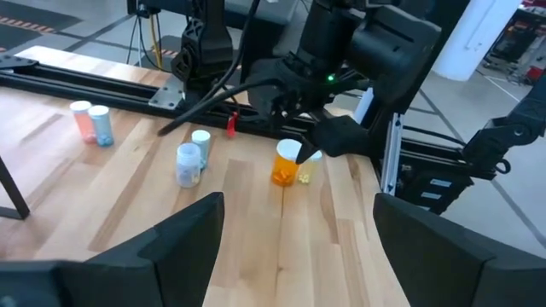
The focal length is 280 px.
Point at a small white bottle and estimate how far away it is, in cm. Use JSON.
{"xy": [188, 153], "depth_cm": 37.7}
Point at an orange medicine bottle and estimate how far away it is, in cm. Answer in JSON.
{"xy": [285, 167], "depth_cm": 42.4}
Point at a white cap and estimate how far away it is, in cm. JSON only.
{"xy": [288, 146], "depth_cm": 42.5}
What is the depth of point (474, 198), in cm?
194.1
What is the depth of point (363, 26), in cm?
26.3
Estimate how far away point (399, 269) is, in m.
0.088
